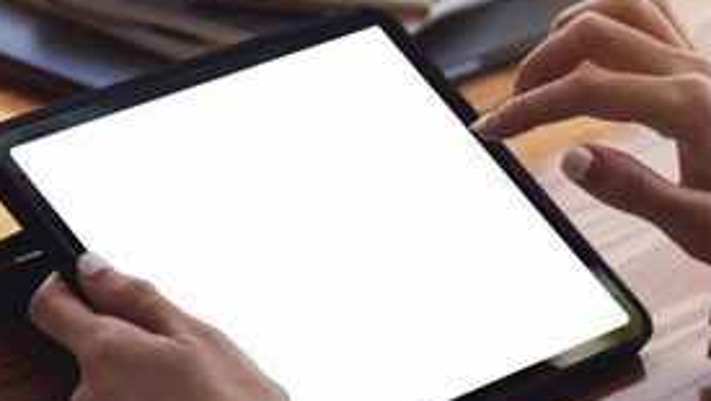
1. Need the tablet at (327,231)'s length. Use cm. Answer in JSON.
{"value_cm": 25.4}
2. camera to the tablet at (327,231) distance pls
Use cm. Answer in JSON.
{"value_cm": 115.2}
